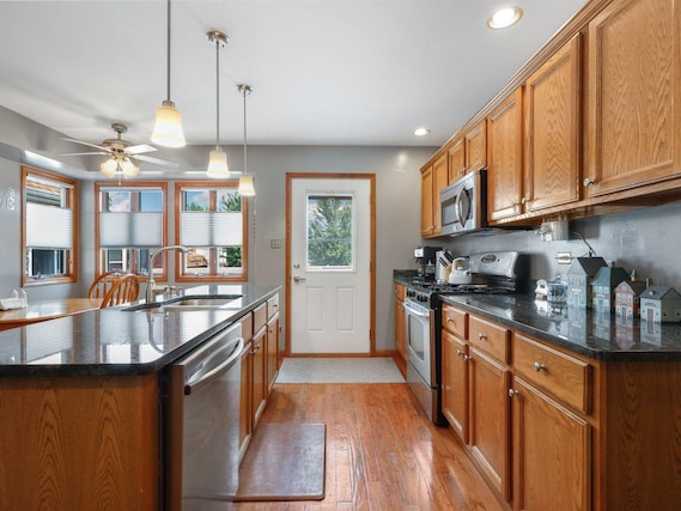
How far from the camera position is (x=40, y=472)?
0.81 metres

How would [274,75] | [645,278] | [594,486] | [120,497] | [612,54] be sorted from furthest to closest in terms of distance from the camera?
1. [274,75]
2. [645,278]
3. [612,54]
4. [594,486]
5. [120,497]

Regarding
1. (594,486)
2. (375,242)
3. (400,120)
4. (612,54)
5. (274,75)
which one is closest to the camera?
(594,486)

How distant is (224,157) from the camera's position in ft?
7.64

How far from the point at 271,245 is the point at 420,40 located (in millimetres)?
2598

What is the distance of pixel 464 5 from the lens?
1843 mm

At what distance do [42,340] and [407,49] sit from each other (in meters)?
2.39

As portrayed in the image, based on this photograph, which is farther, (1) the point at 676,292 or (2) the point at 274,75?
(2) the point at 274,75

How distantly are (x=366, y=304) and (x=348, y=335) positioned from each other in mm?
419

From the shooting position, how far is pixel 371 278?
405cm

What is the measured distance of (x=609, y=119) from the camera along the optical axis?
136 cm

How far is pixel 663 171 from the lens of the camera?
45.1 inches

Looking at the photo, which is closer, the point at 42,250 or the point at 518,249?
the point at 518,249

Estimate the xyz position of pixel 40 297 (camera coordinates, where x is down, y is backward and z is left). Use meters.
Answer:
(0.46, -3.72, 3.34)

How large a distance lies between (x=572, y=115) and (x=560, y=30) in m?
0.41

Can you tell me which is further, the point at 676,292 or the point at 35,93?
the point at 35,93

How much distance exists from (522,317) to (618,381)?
0.49 meters

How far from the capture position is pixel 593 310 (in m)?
1.67

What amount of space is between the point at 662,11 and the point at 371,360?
11.3 ft

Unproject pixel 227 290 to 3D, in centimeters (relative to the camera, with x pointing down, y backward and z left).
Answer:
(27, -271, 90)

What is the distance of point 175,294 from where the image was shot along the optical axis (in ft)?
7.79

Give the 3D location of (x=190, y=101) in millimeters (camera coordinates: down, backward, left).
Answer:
(-1315, -2893, 1279)

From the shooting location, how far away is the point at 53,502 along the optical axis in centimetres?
81
